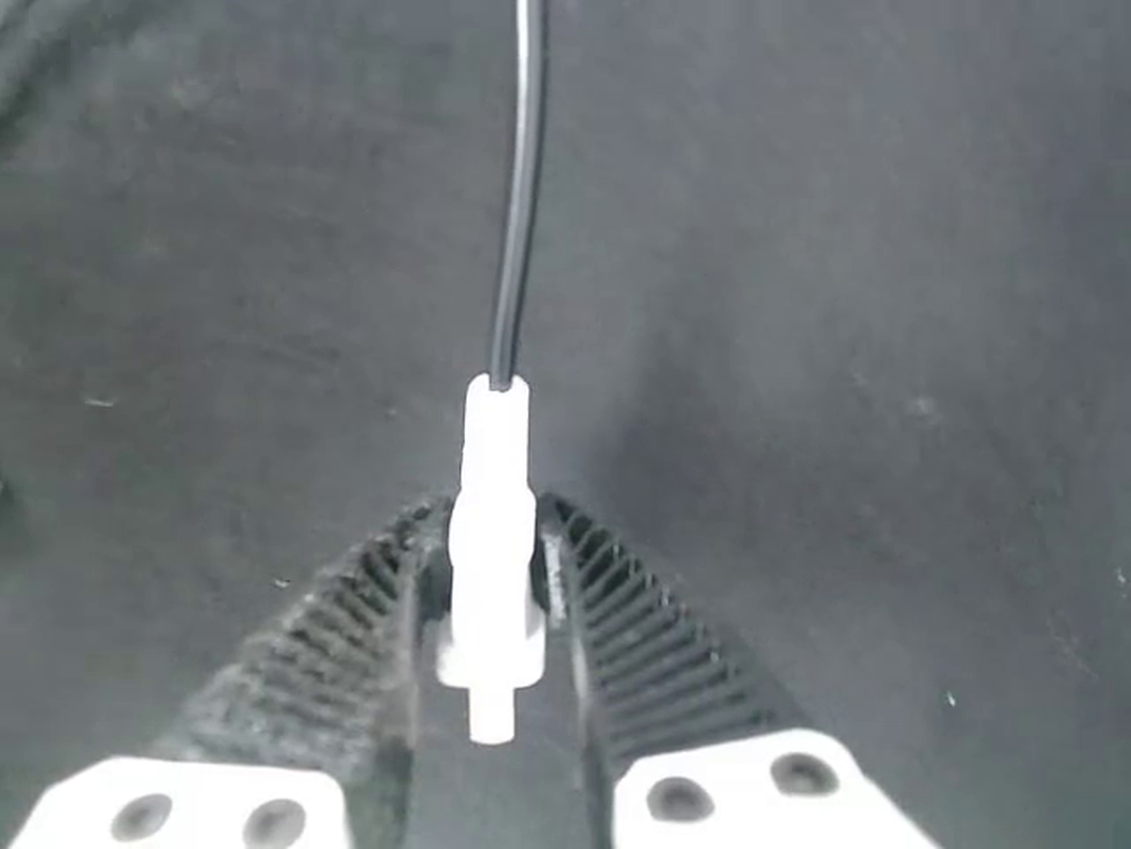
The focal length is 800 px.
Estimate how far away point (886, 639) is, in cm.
16.2
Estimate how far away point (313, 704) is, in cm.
8.5
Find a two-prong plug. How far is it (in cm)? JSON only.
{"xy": [495, 450], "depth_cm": 11.4}
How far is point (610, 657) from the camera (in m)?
0.093
